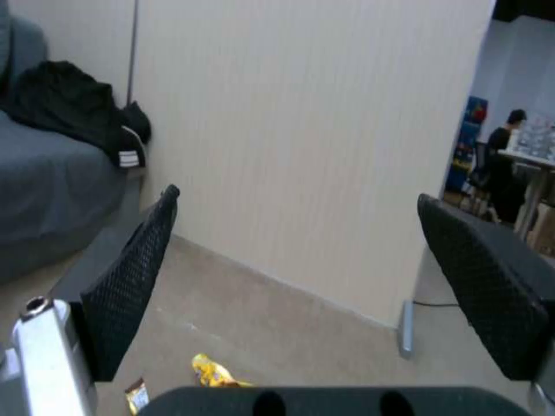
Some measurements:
### What depth does the camera see point (x=376, y=293) at?
1.14m

### How far does the camera sit from point (x=124, y=70)?
1.22m

### Where along the depth axis is point (x=294, y=274), counting from the camera?
1.21m

